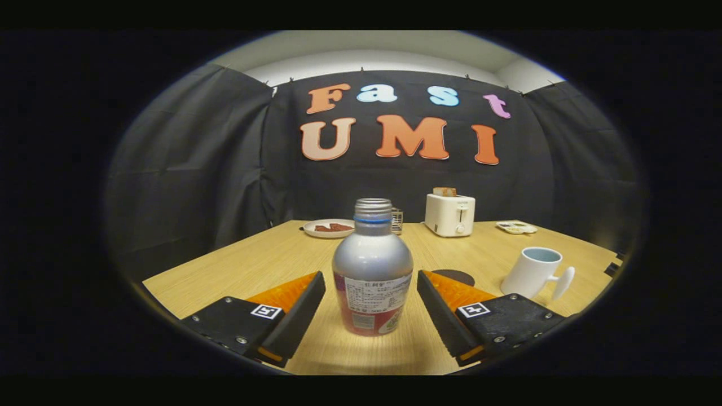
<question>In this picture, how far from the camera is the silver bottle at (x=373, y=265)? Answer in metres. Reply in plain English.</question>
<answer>Seen from the camera, the silver bottle at (x=373, y=265) lies at a depth of 0.129 m.</answer>
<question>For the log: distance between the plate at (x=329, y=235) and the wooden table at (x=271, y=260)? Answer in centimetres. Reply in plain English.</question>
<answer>From the plate at (x=329, y=235) to the wooden table at (x=271, y=260) it is 20.0 cm.</answer>
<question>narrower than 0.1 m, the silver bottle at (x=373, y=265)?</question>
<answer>Yes.</answer>
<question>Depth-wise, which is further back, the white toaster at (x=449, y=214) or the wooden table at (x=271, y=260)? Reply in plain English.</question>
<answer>Checking the white toaster at (x=449, y=214) against the wooden table at (x=271, y=260), the farther from the camera turns out to be the white toaster.</answer>
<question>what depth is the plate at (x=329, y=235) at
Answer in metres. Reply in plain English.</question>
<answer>The plate at (x=329, y=235) is at a depth of 0.525 m.</answer>
